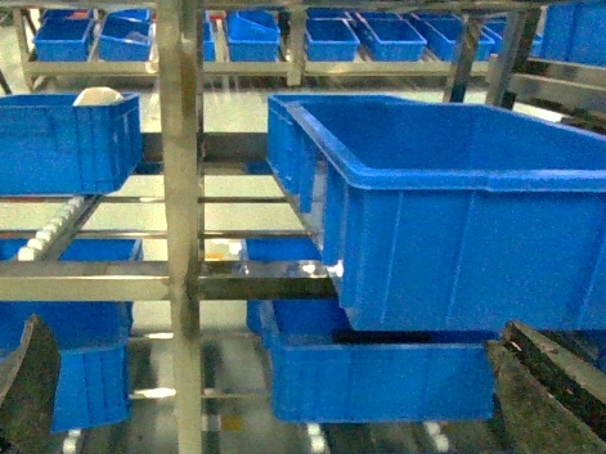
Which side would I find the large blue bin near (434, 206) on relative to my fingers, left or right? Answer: right
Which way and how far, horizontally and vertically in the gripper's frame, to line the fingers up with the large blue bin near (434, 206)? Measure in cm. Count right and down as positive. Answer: 17.2, 15.2
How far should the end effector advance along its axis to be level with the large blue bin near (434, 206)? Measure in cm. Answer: 33.8
